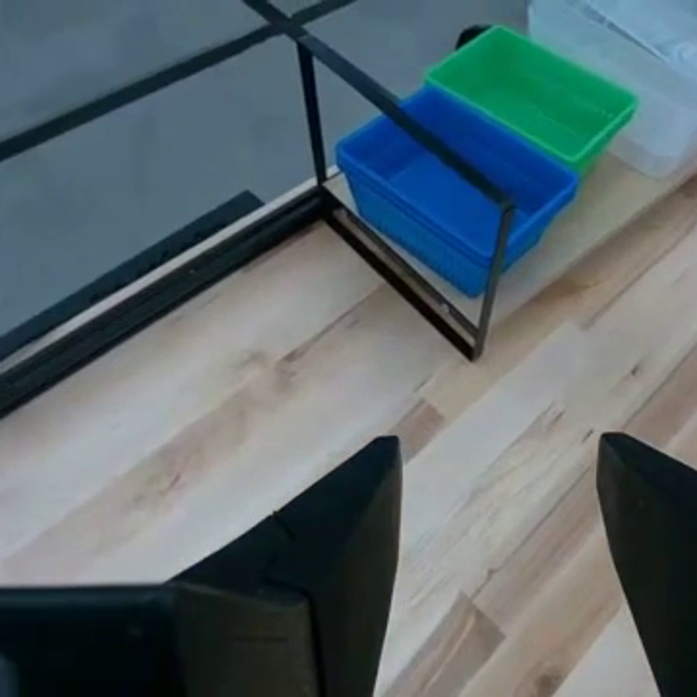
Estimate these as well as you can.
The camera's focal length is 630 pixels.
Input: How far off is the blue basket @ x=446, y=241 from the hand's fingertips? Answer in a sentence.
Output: The blue basket @ x=446, y=241 lies roughly 13.9 inches from the fingertips.
